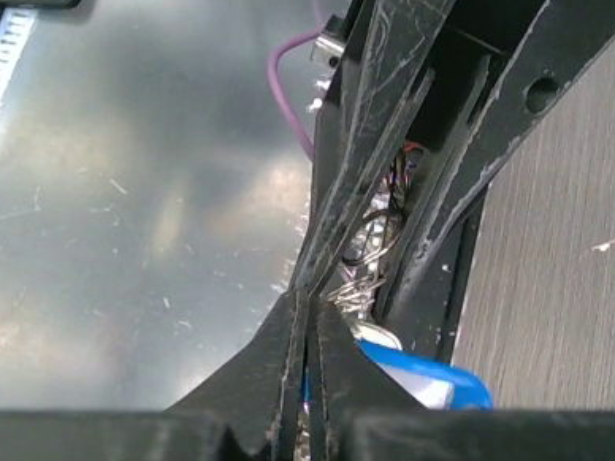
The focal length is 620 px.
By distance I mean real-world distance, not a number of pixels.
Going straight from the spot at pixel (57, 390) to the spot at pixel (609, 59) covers 56 cm.
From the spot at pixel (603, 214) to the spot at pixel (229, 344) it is 33 cm.
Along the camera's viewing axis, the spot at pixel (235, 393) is 9 cm out.
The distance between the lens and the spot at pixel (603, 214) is 50 cm.
